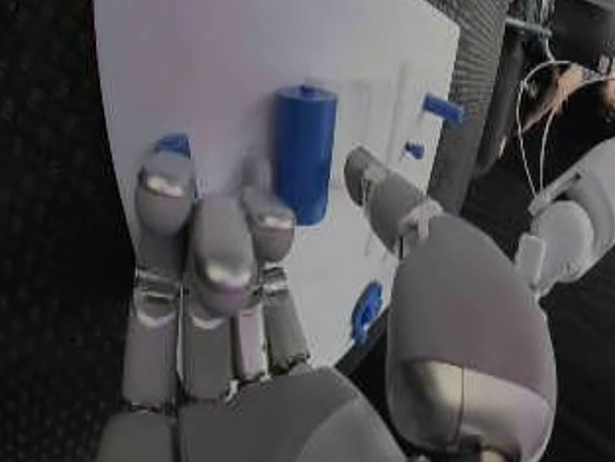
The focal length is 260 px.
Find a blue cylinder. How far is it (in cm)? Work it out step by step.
Pixel: (307, 150)
Opposite edges: (273, 153), (331, 158)
Apparent size = √((331 - 273)² + (158 - 153)²) = 58 px
Real size ≈ 3.1 cm
Depth = focal length × real size / apparent size = 260 × 3.1 / 58 = 13.9 cm
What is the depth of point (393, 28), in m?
0.19
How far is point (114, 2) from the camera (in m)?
0.07
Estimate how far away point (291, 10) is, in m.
0.13
